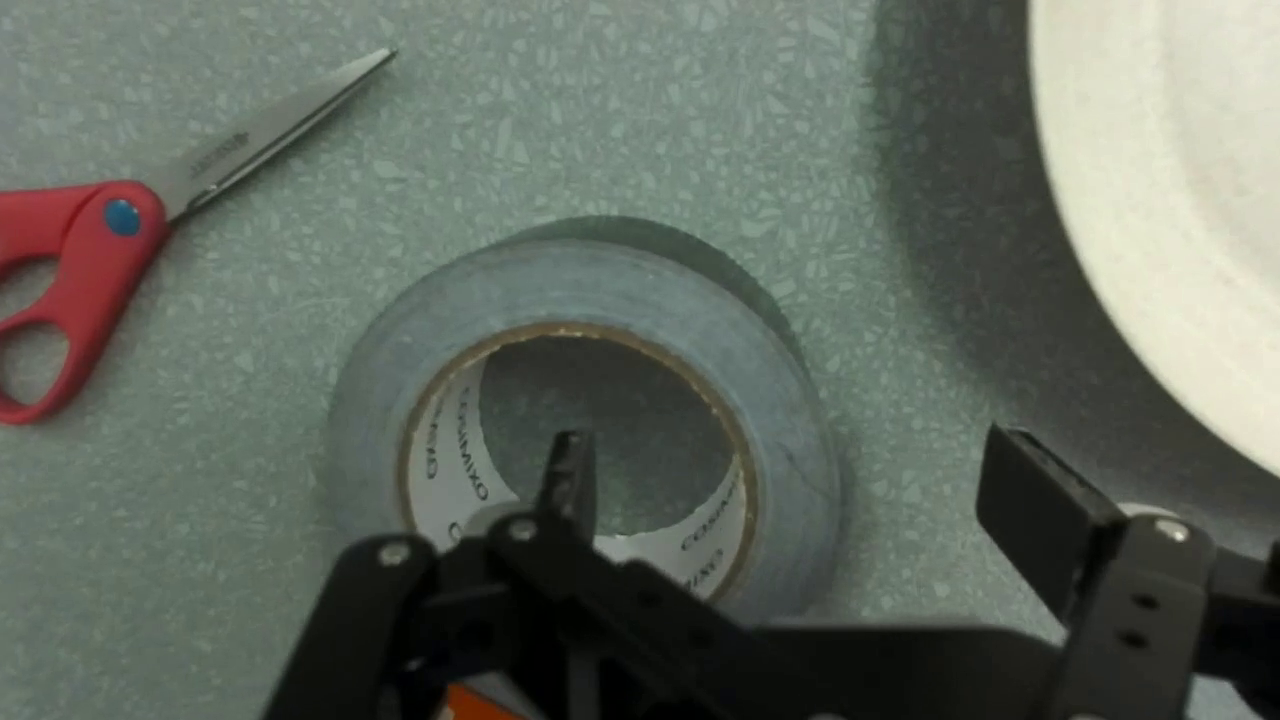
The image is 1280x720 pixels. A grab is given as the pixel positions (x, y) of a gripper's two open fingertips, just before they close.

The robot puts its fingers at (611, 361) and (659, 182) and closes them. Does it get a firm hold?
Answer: Yes

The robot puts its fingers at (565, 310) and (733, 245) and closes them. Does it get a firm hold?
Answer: No

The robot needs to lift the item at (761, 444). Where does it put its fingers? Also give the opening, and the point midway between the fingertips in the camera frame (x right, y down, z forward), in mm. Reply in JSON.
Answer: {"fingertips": [[620, 360], [676, 190]], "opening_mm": 44, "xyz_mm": [1, -21, 178]}

